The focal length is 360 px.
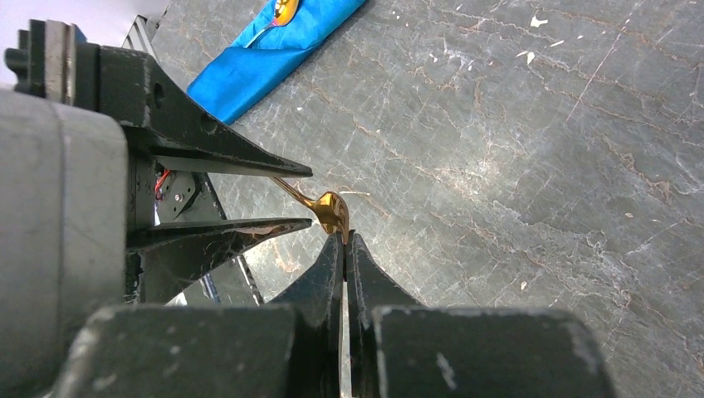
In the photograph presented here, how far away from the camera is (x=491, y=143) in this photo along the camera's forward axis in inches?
10.23

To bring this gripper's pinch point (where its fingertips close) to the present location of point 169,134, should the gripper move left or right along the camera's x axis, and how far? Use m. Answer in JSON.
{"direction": "left", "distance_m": 0.057}

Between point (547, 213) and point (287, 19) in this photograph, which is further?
point (287, 19)

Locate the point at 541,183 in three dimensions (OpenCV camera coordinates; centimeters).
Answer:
(12.8, -1.1, 23.8)

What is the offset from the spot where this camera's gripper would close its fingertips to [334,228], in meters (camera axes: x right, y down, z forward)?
(-0.005, -0.004, 0.014)

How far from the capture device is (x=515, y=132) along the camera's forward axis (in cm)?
25.0

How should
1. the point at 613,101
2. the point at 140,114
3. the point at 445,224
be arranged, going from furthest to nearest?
the point at 445,224 > the point at 613,101 > the point at 140,114

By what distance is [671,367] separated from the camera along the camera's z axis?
19.3 centimetres

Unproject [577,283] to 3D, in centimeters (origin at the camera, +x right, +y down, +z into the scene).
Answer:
(14.1, 5.2, 22.1)

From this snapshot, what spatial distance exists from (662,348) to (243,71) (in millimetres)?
427

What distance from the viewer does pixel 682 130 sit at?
0.20m

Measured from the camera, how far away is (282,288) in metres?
0.37

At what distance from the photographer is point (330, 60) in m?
0.36

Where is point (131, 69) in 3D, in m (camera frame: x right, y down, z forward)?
(-0.059, -0.036, 0.096)

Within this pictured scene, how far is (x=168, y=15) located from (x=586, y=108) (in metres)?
0.61

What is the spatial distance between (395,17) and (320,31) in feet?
0.25

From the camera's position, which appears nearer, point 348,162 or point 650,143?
point 650,143

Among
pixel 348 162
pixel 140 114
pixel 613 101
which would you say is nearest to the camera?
pixel 140 114

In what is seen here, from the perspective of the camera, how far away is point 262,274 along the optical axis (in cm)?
38.6

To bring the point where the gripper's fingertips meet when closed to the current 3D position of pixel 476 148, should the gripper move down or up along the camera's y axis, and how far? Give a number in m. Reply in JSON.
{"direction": "up", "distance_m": 0.055}

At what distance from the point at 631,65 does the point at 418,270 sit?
192 mm

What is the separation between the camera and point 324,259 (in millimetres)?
111

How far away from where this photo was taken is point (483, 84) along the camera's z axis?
0.27 meters

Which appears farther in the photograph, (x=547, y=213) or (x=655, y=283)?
(x=547, y=213)

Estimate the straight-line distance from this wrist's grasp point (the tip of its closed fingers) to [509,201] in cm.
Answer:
15.1

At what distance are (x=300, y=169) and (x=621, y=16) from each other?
22.0 centimetres

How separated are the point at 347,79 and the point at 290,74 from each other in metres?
0.08
